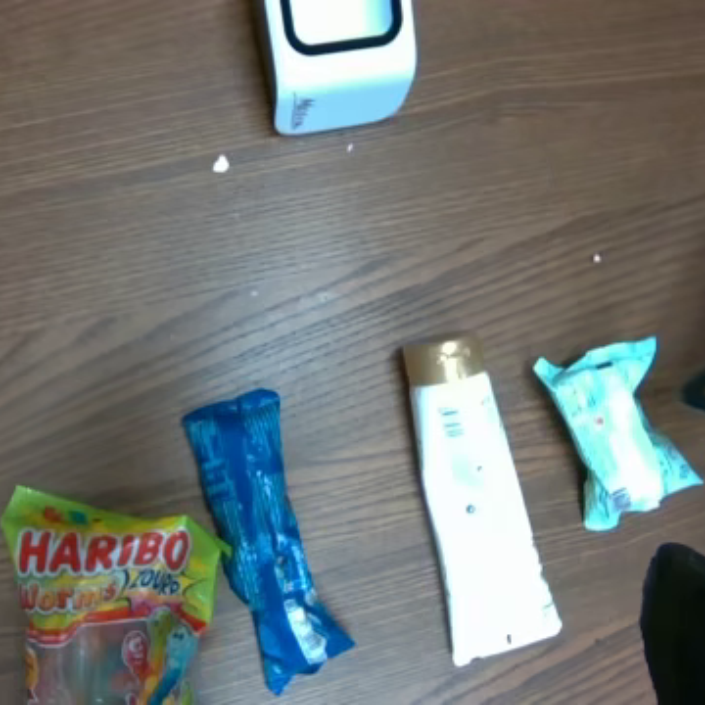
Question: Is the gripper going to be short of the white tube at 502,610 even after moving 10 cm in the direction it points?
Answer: yep

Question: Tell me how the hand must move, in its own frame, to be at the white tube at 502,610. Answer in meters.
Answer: right by 0.133, then down by 0.259, then forward by 0.228

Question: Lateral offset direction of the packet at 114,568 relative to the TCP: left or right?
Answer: left

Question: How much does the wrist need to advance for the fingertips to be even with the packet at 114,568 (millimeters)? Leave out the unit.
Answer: 201

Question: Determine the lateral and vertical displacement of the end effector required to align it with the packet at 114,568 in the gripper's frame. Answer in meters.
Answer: left by 0.105, then down by 0.198

